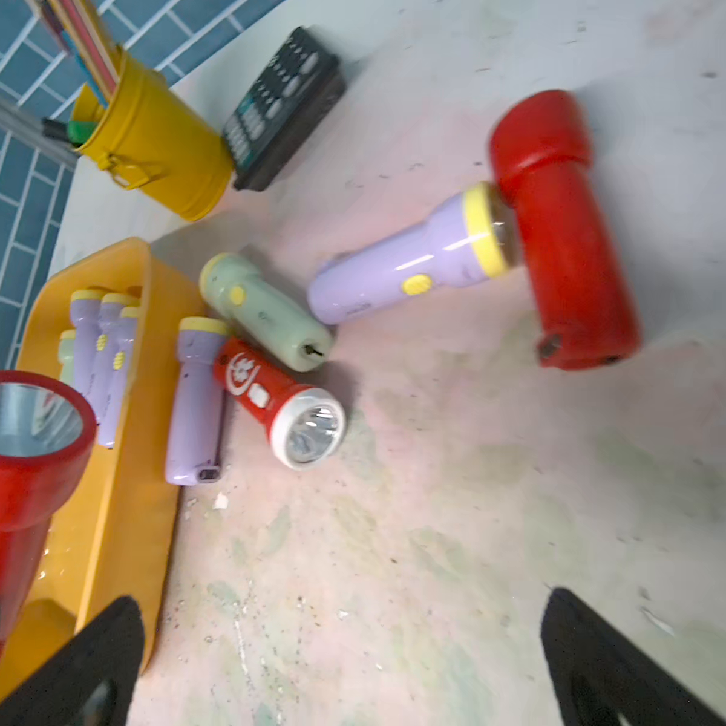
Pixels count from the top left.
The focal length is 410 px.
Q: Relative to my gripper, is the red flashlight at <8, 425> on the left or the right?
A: Left
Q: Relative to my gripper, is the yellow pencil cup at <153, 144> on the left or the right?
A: Left
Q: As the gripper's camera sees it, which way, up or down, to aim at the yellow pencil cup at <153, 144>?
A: Up
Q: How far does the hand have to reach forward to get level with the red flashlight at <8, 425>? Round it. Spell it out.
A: Five centimetres
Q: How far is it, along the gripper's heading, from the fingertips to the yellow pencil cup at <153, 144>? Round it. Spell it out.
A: Thirty-five centimetres
